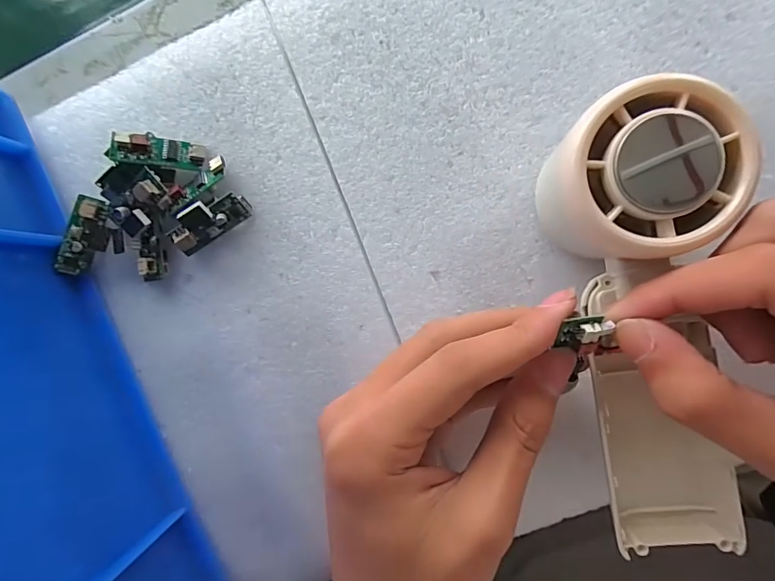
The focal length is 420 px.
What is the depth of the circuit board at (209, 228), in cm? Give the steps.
Edges: (171, 241), (242, 196)
True size ≈ 3.8 cm
Size in pixels = √((242 - 171)² + (241 - 196)²) = 84 px
Depth = focal length · true size / size in pixels = 420 · 3.8 / 84 = 19.0 cm
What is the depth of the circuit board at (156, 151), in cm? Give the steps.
Edges: (107, 148), (209, 158)
True size ≈ 4.7 cm
Size in pixels = √((209 - 107)² + (158 - 148)²) = 102 px
Depth = focal length · true size / size in pixels = 420 · 4.7 / 102 = 19.4 cm
